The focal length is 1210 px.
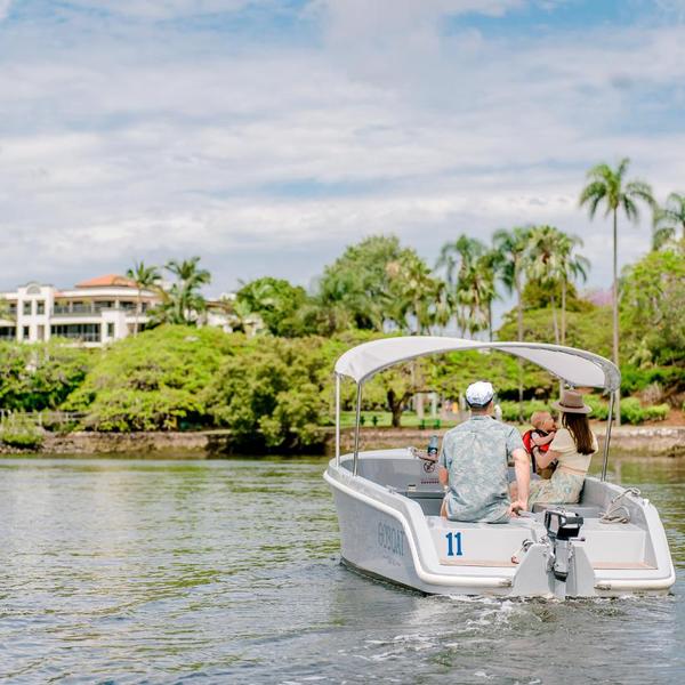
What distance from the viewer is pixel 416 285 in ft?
250

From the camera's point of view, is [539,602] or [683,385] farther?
[683,385]

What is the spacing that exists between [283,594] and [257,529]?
7.63 m

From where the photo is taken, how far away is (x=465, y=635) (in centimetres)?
955

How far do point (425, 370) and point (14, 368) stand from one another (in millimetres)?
25683

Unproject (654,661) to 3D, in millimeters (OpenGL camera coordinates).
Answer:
(2273, -2323, -8805)

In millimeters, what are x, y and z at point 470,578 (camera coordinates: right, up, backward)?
(1114, -2045, -10492)

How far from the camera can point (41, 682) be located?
8625 millimetres

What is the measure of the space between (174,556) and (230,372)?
151ft

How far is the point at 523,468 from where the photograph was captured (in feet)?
35.8

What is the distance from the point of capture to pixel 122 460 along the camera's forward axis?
174 ft

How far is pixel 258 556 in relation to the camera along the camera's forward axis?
52.8ft

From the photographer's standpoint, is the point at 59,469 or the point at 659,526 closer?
the point at 659,526

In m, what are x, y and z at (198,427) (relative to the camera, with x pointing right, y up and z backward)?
(-8.28, -4.88, -69.38)

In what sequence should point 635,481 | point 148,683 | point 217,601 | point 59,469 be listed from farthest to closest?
point 59,469 → point 635,481 → point 217,601 → point 148,683

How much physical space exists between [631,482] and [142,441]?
3758 cm

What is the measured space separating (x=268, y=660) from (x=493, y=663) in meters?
1.67

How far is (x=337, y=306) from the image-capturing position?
253 ft

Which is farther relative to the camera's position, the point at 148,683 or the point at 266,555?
the point at 266,555

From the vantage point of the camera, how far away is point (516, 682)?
8.18 m

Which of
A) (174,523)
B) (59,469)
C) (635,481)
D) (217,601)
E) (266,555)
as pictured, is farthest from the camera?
(59,469)

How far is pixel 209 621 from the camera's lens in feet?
35.8

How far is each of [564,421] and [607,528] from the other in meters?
1.47
